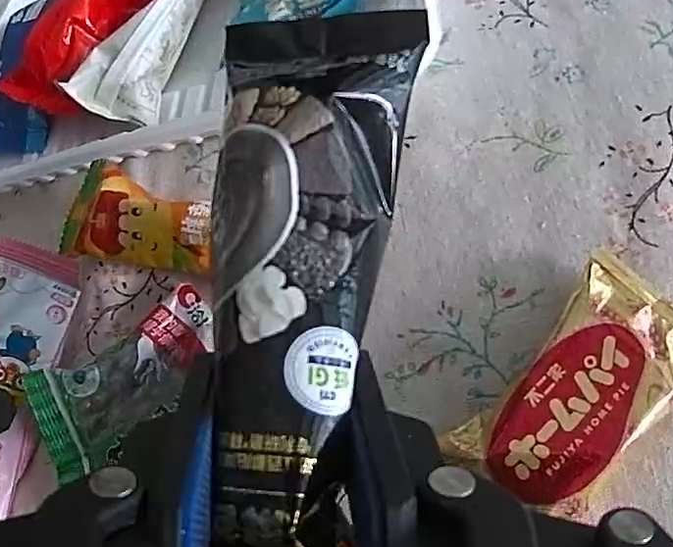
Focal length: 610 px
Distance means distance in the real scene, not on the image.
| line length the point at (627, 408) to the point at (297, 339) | 9 cm |
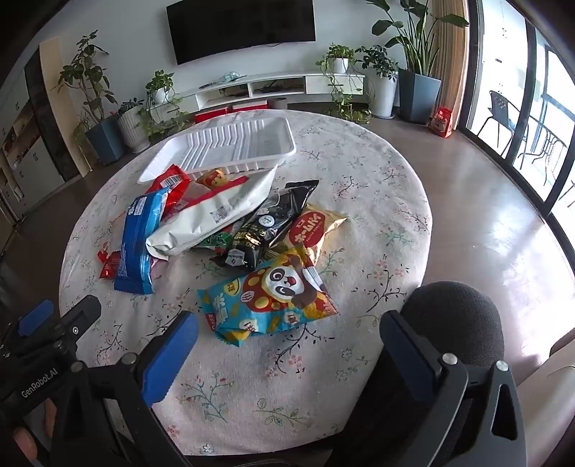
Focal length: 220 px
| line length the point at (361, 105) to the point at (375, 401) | 234 cm |
